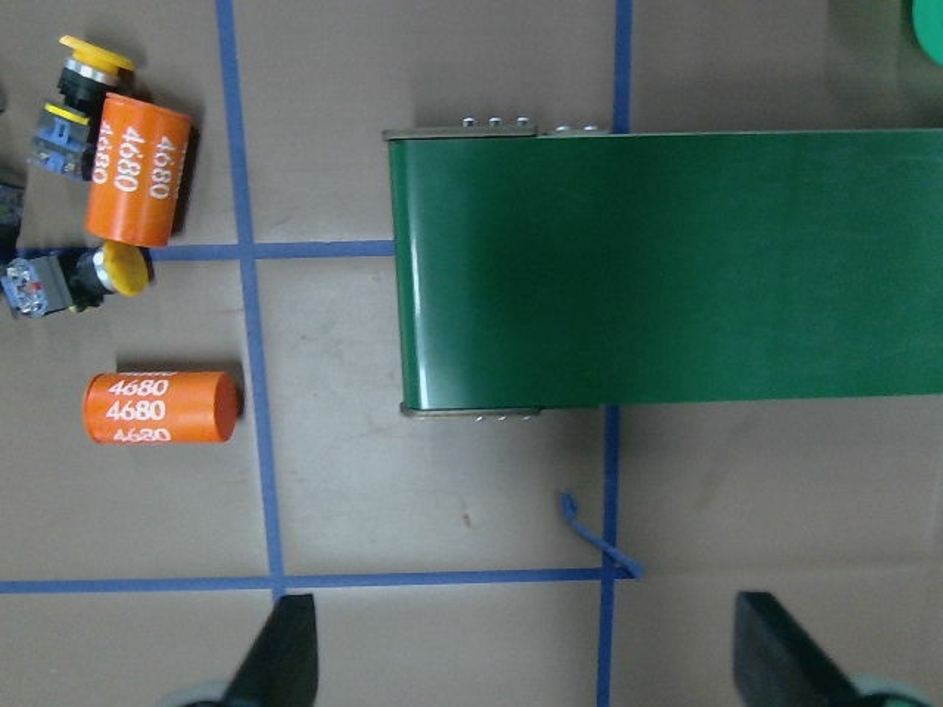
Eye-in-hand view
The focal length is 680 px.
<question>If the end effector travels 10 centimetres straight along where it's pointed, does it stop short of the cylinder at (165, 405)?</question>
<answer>yep</answer>
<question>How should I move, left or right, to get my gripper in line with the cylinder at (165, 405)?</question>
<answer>left</answer>
